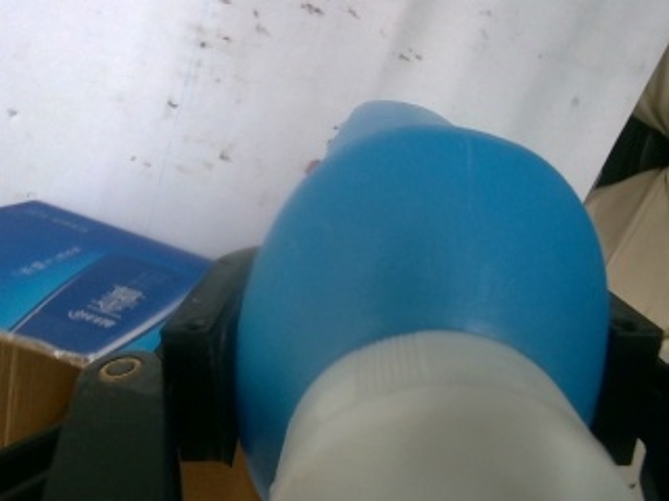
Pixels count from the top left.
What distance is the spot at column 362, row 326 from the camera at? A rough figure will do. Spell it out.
three inches
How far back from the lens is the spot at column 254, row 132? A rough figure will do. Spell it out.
thirteen inches
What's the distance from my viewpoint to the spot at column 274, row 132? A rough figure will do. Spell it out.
thirteen inches
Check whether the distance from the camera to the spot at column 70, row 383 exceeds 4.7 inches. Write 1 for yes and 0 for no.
1
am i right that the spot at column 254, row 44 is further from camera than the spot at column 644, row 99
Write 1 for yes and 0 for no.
0
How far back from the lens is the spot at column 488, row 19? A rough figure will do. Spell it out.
twelve inches
